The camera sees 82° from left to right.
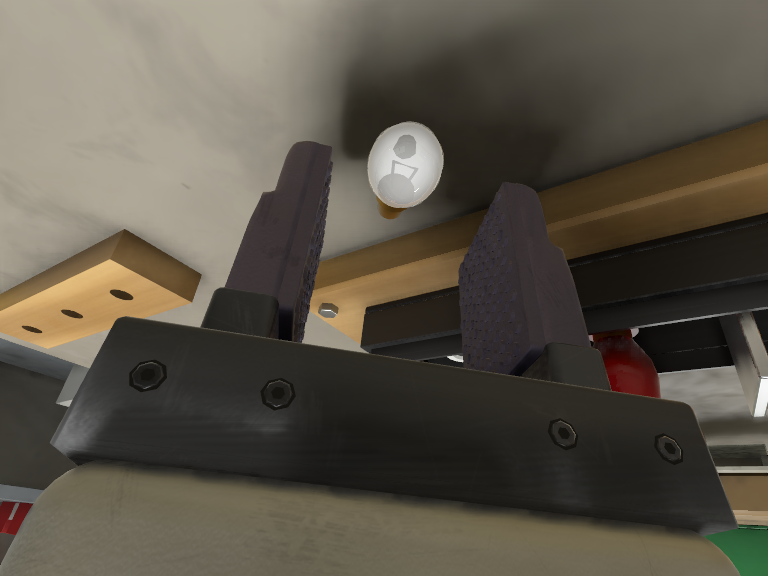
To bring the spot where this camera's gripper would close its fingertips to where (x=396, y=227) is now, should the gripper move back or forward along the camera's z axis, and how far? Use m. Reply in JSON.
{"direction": "forward", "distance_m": 0.063}

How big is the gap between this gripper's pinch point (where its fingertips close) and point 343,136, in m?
0.04

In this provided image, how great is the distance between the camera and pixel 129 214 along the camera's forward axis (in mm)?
202

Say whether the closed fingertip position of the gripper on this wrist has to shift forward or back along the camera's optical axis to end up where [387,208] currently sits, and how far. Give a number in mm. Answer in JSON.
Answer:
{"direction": "forward", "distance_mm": 32}

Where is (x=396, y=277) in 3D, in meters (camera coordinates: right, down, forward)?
(0.005, -0.005, 0.191)

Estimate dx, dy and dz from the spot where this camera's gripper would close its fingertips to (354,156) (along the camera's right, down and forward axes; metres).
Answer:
(-0.017, -0.026, 0.030)

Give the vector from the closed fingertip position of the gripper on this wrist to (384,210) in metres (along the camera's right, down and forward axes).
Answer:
(-0.006, -0.008, 0.039)

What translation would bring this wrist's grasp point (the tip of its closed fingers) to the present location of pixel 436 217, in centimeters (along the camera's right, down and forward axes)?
(1.6, -0.8, 5.5)

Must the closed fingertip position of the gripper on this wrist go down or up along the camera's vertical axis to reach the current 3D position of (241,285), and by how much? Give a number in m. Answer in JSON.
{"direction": "down", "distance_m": 0.021}

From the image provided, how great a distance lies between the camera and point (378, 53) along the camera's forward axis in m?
0.13

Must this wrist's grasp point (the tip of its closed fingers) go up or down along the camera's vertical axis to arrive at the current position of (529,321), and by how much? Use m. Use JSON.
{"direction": "down", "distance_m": 0.028}

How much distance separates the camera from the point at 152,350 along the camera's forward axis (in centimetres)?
6.3

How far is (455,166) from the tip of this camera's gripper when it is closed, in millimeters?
43

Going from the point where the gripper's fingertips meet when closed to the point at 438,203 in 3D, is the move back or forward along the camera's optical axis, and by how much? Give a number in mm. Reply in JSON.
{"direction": "forward", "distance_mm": 48}

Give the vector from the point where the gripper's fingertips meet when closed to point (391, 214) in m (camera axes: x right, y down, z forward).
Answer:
(-0.003, -0.007, 0.040)

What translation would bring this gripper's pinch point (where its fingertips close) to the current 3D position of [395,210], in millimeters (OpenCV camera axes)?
(-2, -7, 32)

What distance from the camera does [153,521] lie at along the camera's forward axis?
0.05 meters

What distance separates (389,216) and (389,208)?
1.0 cm
